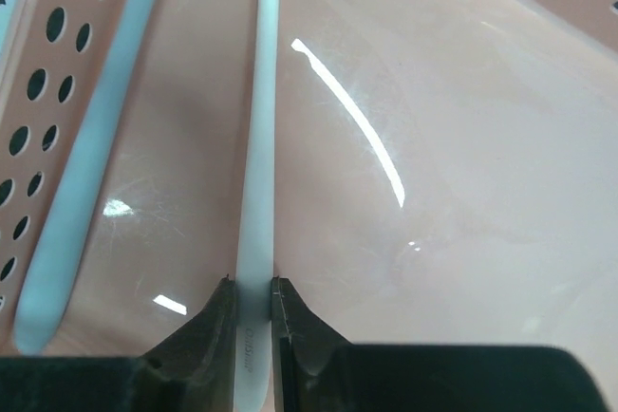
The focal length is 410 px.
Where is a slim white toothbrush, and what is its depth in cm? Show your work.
Position in the image: (259, 171)
Opposite edges: (241, 207), (273, 208)
Apparent size = √((273 − 241)² + (208 − 207)²) = 32 px
Real size ≈ 1.1 cm
Distance = focal length × real size / apparent size = 410 × 1.1 / 32 = 14.1 cm
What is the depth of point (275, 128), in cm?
13.9
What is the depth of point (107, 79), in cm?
12.4
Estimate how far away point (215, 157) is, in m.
0.141
